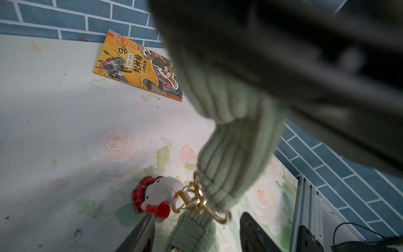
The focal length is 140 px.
Which horizontal and vertical shift centers the end effector on the yellow illustrated book at x=135, y=67?
(A) 169 mm to the right and 67 mm down
(B) 169 mm to the left and 67 mm up
(C) 169 mm to the right and 67 mm up
(D) 169 mm to the left and 67 mm down
B
Forward gap along the approach axis between gripper tips and the yellow illustrated book at x=135, y=67?
(A) 102 mm
(B) 362 mm
(C) 192 mm
B
